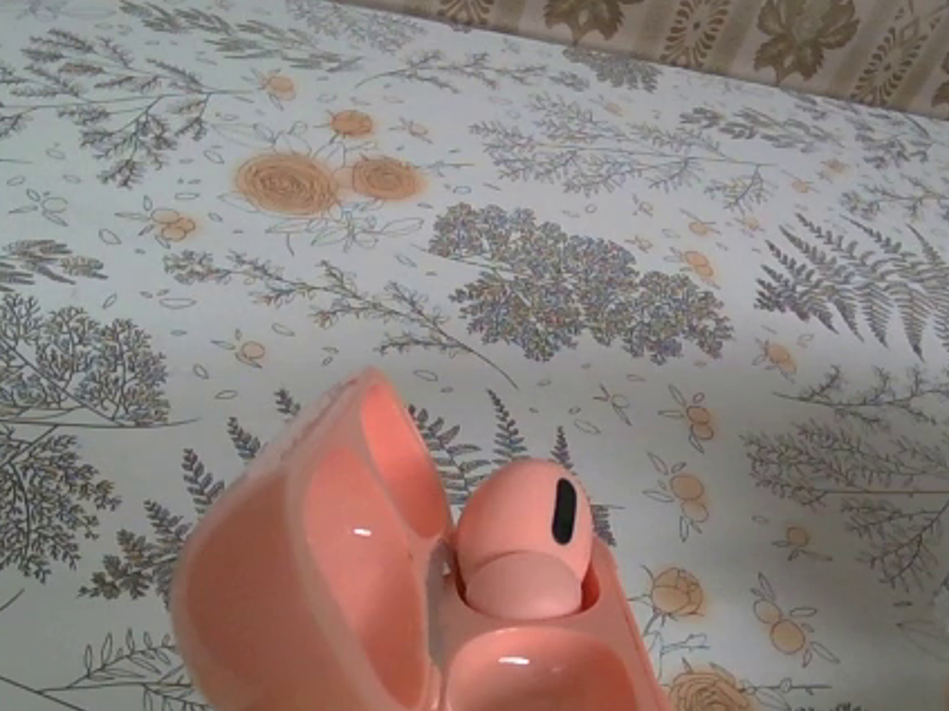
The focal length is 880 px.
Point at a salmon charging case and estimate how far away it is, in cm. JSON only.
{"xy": [326, 629], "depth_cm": 6.2}
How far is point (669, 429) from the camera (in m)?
0.325
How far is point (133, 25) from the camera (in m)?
0.389
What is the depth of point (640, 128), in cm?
45.4
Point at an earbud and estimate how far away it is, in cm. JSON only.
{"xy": [526, 528], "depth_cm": 8.9}
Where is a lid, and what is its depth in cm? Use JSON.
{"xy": [308, 575], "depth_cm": 6.2}
